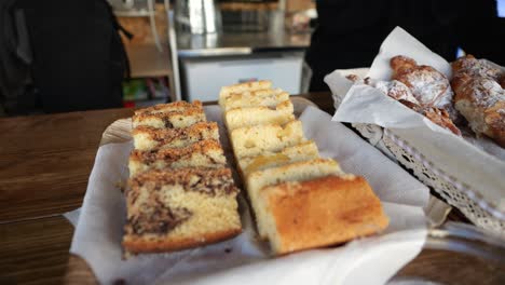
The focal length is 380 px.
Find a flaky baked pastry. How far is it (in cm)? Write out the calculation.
Location: (410, 102)
Opposite edges: (351, 75), (460, 132)
Size in the image = sqrt((460 - 351)**2 + (132 - 75)**2) = 123 px
True size ~ 13.5 cm
Depth = focal length * true size / size in the image = 380 * 13.5 / 123 = 41.7 cm
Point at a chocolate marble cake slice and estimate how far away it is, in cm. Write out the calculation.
Location: (180, 209)
Opposite edges: (126, 221), (235, 198)
Size in the image = sqrt((235 - 126)**2 + (221 - 198)**2) = 111 px
True size ~ 8.9 cm
Depth = focal length * true size / size in the image = 380 * 8.9 / 111 = 30.5 cm
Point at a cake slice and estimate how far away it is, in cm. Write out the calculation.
Location: (318, 213)
Opposite edges: (258, 218), (381, 206)
Size in the image = sqrt((381 - 258)**2 + (218 - 206)**2) = 124 px
True size ~ 9.3 cm
Depth = focal length * true size / size in the image = 380 * 9.3 / 124 = 28.5 cm
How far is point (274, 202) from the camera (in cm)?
28.2
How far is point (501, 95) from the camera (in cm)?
42.3
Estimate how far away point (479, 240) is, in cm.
26.8
